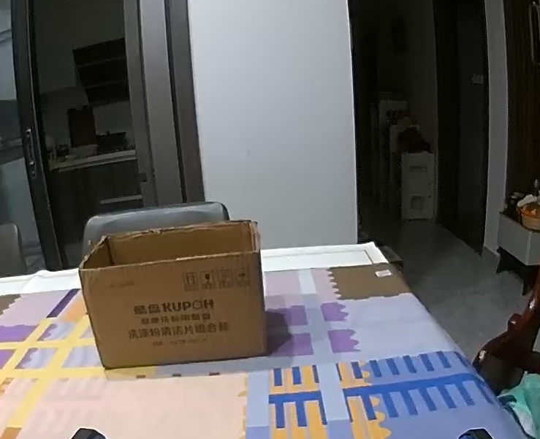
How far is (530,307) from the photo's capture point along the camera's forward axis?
2.221 feet

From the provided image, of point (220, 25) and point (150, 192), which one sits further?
point (150, 192)

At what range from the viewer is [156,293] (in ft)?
1.775

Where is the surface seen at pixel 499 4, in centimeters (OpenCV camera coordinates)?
(135.1, -137.6, 227.6)

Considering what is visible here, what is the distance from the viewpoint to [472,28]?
2.804 m

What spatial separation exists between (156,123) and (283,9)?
2.333 ft

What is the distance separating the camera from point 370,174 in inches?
165.66

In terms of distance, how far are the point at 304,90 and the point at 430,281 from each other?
148.2cm

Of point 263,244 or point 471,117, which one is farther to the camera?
point 471,117

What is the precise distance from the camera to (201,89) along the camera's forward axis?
1649 mm

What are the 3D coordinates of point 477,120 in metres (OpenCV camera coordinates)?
(1.435, -0.743, 2.898)

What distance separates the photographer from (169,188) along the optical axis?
6.240 ft

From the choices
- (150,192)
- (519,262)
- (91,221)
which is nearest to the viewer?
(91,221)

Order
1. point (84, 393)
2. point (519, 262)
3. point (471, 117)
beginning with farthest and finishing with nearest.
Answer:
point (471, 117), point (519, 262), point (84, 393)

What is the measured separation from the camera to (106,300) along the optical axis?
539 millimetres

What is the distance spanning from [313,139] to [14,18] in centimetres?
142.4

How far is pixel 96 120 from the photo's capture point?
3875 mm

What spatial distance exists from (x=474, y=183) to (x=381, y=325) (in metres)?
2.747

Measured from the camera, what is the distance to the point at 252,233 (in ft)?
2.184

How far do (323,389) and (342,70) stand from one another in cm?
139.3

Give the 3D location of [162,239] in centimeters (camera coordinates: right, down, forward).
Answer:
(-16.2, 2.7, 67.2)

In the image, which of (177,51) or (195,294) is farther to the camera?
(177,51)

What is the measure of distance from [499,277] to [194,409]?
256.5 cm
